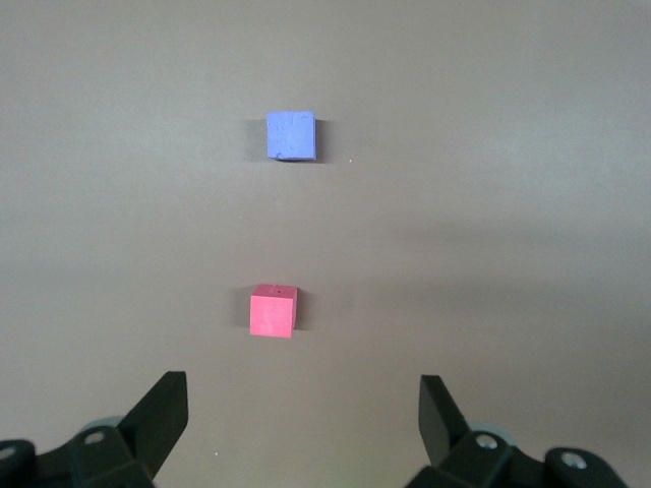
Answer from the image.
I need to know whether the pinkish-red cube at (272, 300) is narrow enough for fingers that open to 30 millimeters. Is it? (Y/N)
N

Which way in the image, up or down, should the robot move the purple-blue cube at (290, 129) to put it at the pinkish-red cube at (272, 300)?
down

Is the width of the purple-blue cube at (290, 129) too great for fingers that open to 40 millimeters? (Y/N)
Y

